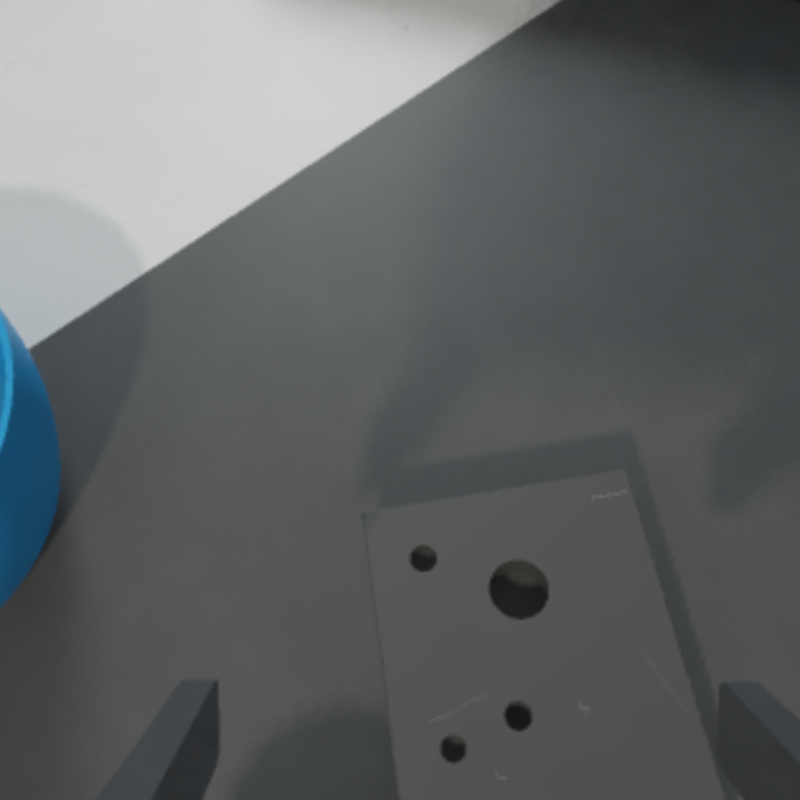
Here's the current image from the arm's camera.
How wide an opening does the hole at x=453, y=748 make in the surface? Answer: 0.5 cm
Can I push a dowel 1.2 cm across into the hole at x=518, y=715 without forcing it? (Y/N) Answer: N
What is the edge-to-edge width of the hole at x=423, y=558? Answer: 0.6 cm
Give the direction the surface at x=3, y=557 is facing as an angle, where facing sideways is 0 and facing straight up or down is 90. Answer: 12°
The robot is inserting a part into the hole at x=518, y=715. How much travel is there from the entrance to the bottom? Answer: 0.7 cm
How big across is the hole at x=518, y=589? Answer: 1.3 cm
